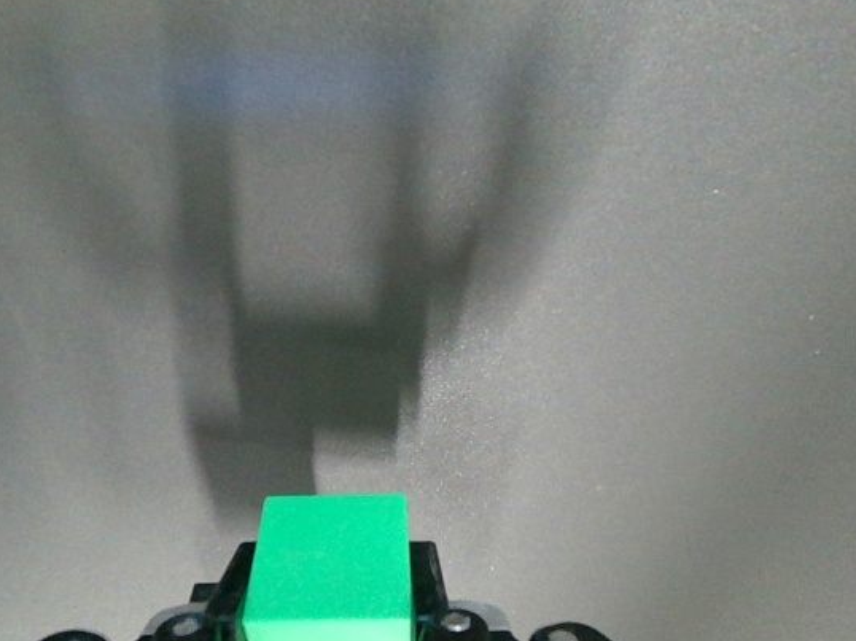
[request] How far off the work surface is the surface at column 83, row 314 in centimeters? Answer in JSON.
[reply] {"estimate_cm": 0.0}
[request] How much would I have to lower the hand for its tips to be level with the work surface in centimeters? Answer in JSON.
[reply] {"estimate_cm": 3.9}
